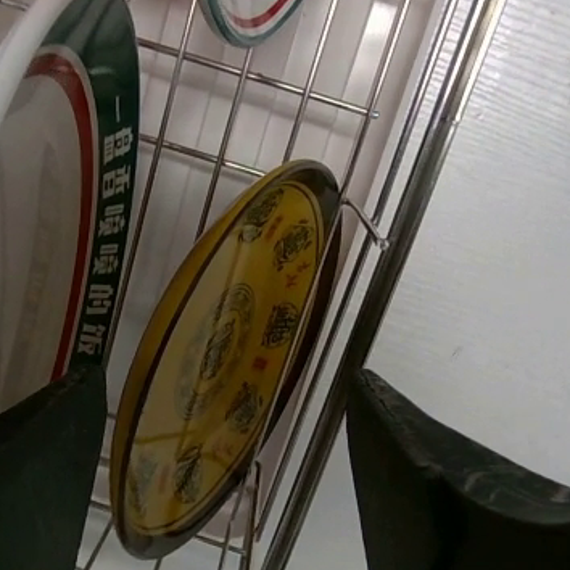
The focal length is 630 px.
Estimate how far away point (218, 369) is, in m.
0.244
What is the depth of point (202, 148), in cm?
29.4
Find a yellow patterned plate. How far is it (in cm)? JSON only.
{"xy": [210, 364], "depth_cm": 23.4}
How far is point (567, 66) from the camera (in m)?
0.275
